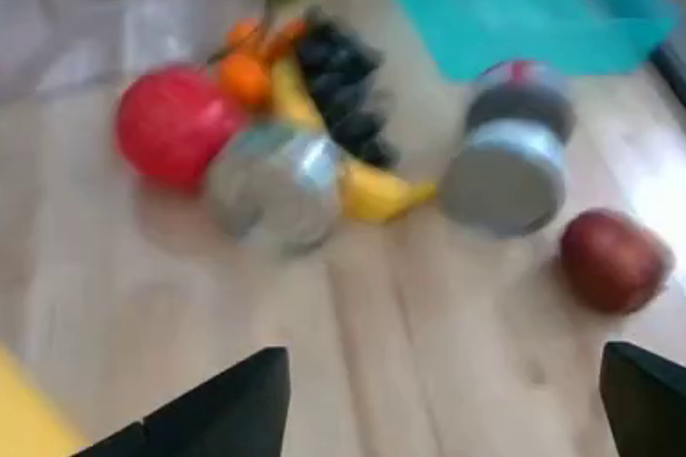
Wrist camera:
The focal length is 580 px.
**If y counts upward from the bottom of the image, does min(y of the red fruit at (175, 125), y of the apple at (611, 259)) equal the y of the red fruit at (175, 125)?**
No

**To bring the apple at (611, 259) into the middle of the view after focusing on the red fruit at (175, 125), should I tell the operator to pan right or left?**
Right

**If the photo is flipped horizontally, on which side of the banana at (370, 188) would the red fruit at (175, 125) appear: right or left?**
Right

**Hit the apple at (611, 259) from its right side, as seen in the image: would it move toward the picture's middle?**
Yes

